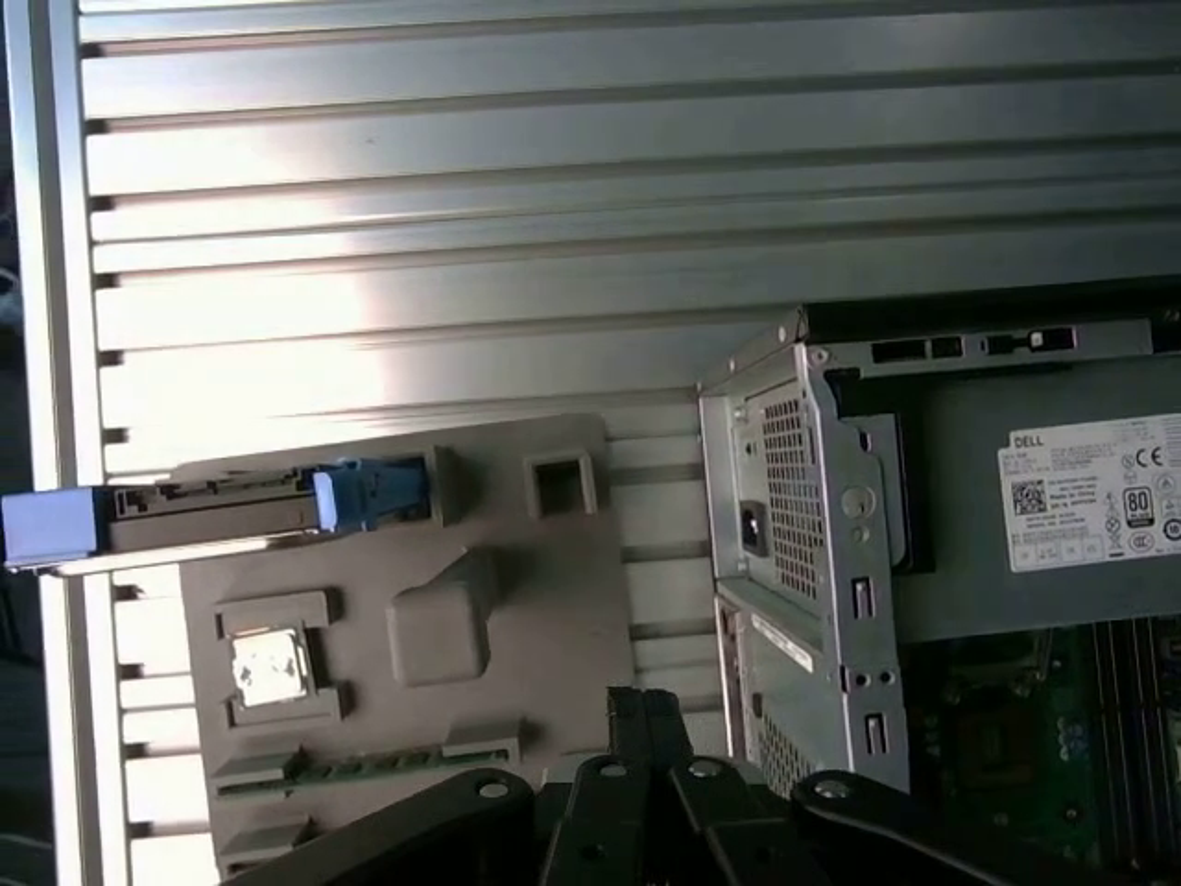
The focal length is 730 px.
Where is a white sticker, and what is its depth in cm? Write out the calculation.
Pixel: (1089, 490)
Edges: (1088, 425), (1102, 559)
Span in pixels = sqrt((1102 - 1088)^2 + (559 - 425)^2) = 135 px
Real span ≈ 4.1 cm
Distance from the camera = focal length * real span / span in pixels = 730 * 4.1 / 135 = 22.2 cm
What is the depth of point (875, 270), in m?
0.382
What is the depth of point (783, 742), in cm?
26.7
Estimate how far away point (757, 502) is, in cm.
32.7
